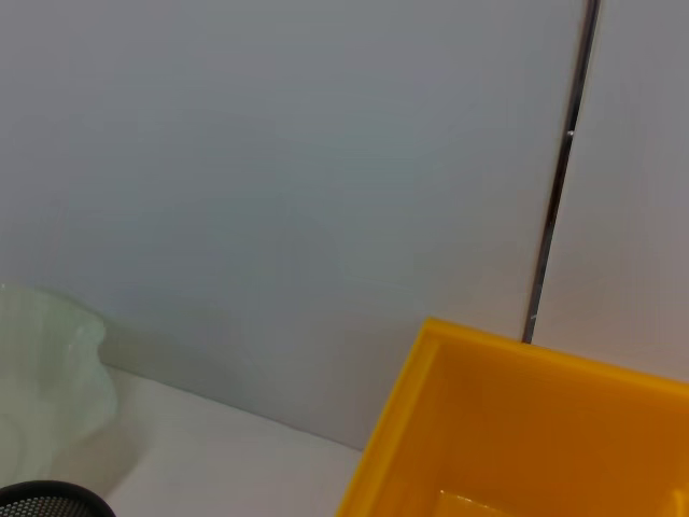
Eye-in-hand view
What depth does the camera see the point at (627, 261) at? (in inches) Answer in JSON.

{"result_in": 11.0}

Find the depth of the point at (299, 82). (in inches) Answer in JSON.

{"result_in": 11.0}

Would you say the point at (46, 58) sits under 7 inches away from the camera? Answer in JSON.

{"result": false}

Estimate how far from the lens the point at (436, 126) is. (in inches) Answer in JSON.

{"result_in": 10.6}

Compare the point at (17, 353) with the point at (439, 185): which one is closer to the camera? Answer in JSON.

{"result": "point at (439, 185)"}

Let me check the distance from the point at (439, 185) to the point at (46, 58). (in inches) Answer in JSON.

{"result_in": 7.8}

